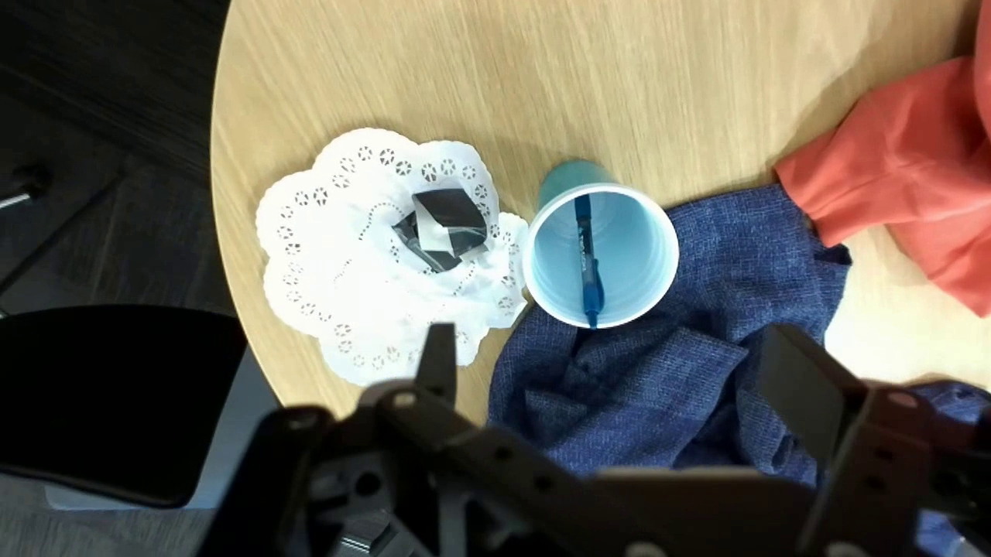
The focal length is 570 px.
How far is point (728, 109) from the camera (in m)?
0.44
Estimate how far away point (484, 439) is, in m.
0.10
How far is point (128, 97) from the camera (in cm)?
111.5
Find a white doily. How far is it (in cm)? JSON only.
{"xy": [356, 292], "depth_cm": 47.2}
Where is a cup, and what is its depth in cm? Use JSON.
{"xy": [635, 238], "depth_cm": 40.6}
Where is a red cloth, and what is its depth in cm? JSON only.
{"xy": [893, 171], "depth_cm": 41.8}
